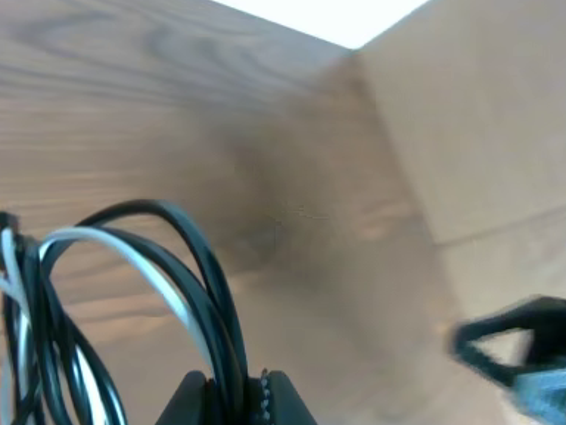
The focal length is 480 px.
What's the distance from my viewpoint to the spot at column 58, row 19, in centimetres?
That's 38.8 centimetres.
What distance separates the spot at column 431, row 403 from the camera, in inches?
Around 26.2 inches.
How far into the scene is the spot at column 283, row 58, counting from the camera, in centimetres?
69.7 centimetres, roughly.
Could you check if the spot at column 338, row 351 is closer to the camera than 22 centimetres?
no
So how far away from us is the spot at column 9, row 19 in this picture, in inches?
13.8 inches.
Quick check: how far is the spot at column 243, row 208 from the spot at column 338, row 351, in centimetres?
Best guess: 19.2 centimetres.
